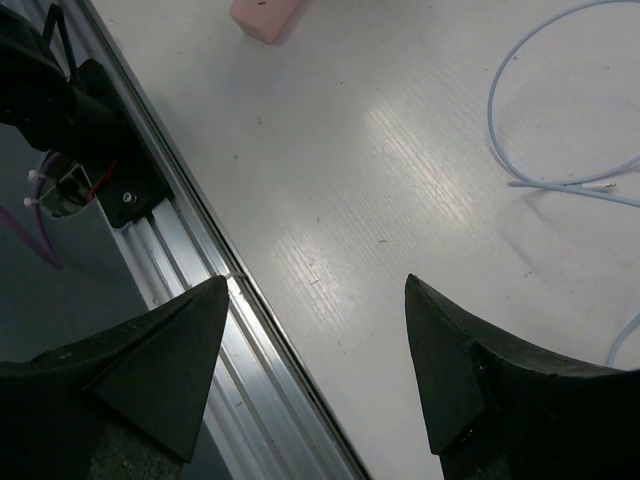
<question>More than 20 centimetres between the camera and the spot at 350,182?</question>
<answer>Yes</answer>
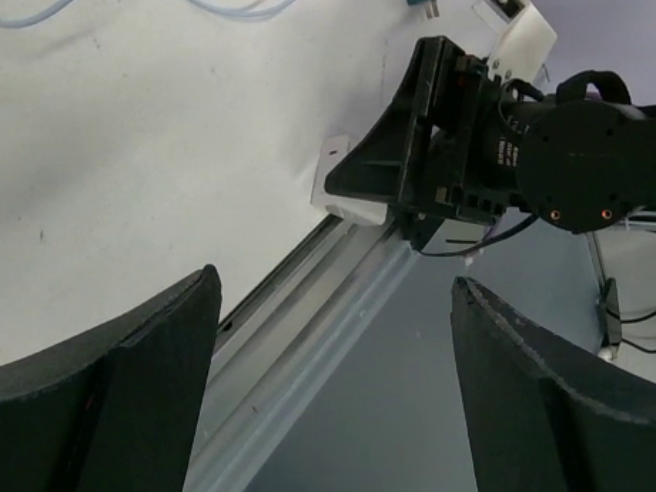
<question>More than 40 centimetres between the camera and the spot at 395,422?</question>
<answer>Yes</answer>
